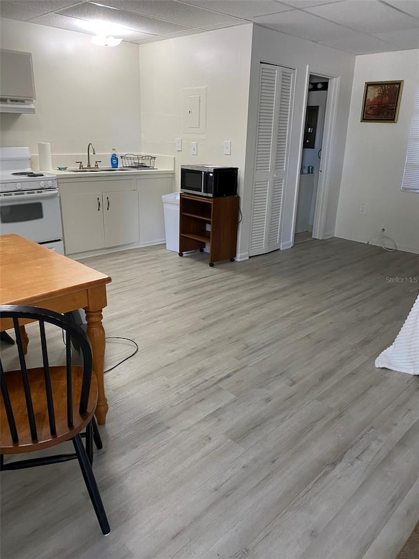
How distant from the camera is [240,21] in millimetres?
3863

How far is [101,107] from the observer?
5043mm

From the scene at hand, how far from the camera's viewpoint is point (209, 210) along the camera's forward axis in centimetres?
480

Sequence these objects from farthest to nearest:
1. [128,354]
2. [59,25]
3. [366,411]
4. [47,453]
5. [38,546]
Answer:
[59,25] → [128,354] → [366,411] → [47,453] → [38,546]

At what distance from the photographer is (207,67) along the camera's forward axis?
175 inches

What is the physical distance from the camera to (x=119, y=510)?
157 cm

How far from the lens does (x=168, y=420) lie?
6.79 ft

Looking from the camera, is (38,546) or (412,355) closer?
(38,546)

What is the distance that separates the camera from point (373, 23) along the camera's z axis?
3.74 meters

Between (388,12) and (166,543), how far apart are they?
3.93 meters

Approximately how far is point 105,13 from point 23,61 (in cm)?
90

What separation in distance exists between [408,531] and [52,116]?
477 centimetres

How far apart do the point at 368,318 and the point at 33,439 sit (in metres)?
2.69

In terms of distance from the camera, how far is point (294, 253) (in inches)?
201

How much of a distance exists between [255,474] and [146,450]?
1.59 feet

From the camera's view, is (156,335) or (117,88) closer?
(156,335)

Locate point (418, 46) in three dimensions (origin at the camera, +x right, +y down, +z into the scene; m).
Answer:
(2.29, -2.55, 4.64)

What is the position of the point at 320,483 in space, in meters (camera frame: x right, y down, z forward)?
(0.45, 0.83, 1.72)

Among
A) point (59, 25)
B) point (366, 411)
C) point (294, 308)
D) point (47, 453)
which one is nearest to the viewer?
point (47, 453)

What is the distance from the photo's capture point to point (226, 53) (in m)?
4.20

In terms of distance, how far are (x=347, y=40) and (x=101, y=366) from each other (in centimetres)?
432

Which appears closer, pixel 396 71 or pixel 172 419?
pixel 172 419

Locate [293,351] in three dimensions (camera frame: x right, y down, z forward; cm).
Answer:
(55, 47, 276)
